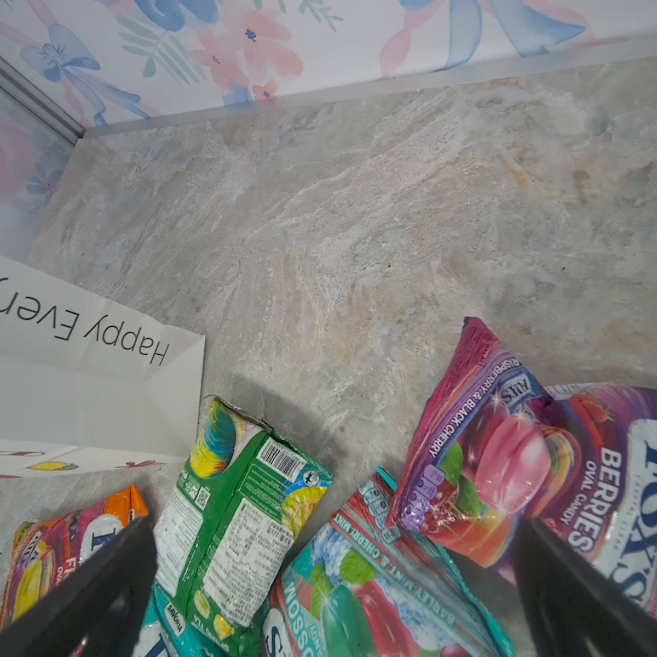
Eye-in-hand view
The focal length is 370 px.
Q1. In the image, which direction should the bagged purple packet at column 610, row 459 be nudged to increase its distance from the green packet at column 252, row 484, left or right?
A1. right

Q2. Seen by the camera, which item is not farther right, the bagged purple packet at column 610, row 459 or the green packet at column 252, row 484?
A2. the green packet

